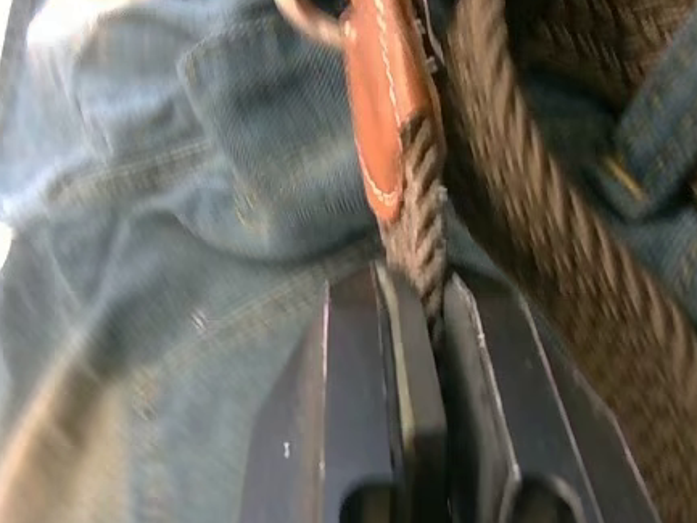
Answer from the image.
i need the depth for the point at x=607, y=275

That's 0.091 m.

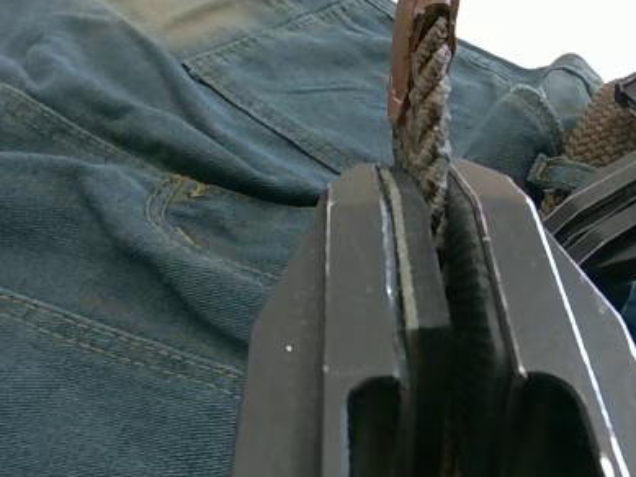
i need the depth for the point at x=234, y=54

That's 0.350 m.

